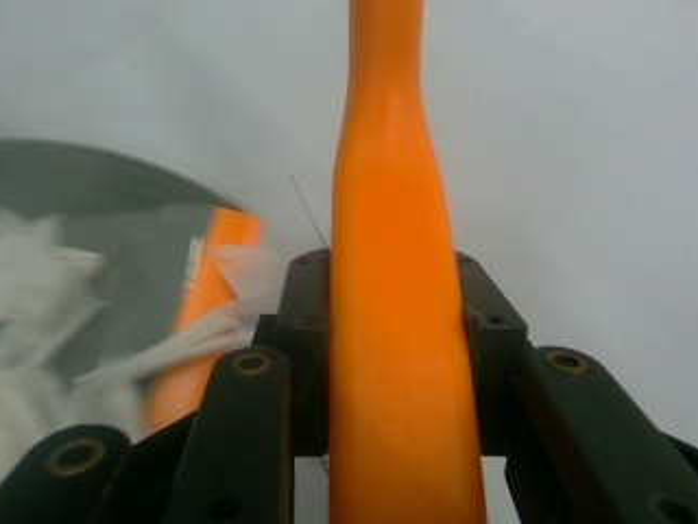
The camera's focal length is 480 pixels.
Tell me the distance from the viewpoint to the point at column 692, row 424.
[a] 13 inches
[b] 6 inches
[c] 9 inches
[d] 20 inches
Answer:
[b]
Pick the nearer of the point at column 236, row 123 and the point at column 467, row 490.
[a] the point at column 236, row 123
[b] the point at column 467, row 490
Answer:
[b]
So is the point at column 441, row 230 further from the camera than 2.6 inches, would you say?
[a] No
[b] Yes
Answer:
[b]
